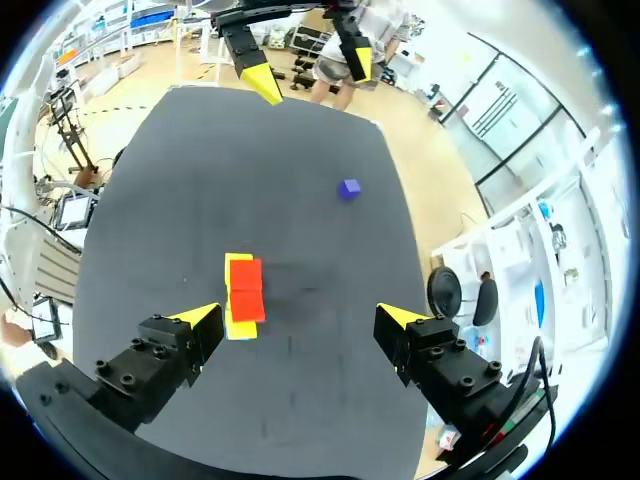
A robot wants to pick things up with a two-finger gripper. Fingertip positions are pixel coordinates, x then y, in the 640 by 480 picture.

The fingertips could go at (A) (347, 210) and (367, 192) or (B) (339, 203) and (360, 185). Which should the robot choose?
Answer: B

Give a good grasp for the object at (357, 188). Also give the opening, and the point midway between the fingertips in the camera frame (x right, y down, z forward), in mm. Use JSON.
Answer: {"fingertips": [[349, 178], [349, 207]], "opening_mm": 79, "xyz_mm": [87, -84, 426]}

